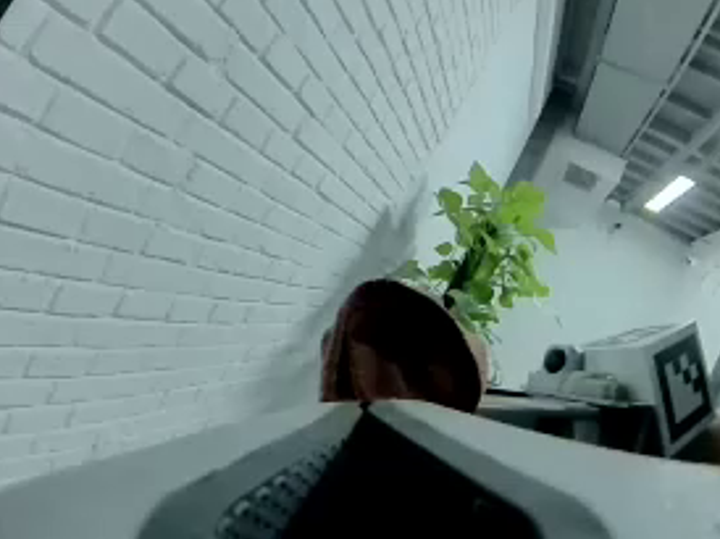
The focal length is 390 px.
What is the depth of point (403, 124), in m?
1.213
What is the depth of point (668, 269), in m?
4.515
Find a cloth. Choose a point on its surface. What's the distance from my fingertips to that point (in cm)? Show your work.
Where the fingertips would meet: at (393, 402), depth ≈ 11.0 cm
Cloth: at (403, 343), depth ≈ 17.4 cm
Ahead = object depth − fingertip depth = 17.4 − 11.0 = 6.4 cm
Right of the fingertips ≈ 0.9 cm
Down from the fingertips ≈ 0.2 cm
Total distance = √(ahead² + right² + down²) = √(6.4² + 0.9² + 0.2²) = 6.5 cm
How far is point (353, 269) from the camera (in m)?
1.401
